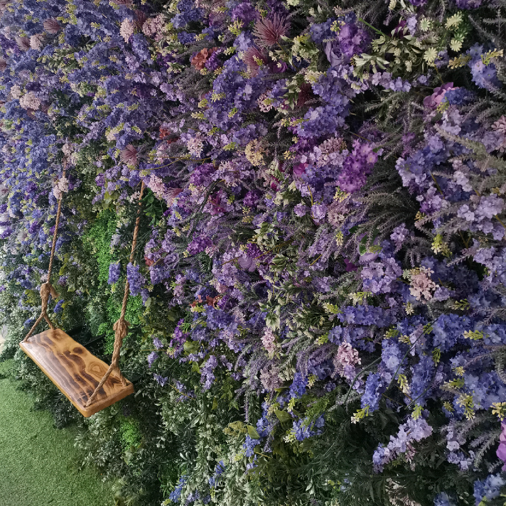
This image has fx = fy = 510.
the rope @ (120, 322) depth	2.07 metres
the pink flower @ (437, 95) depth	1.33 metres
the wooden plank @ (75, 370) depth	2.34 metres
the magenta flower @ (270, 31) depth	1.49 metres
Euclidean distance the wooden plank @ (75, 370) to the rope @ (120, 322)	0.47 metres
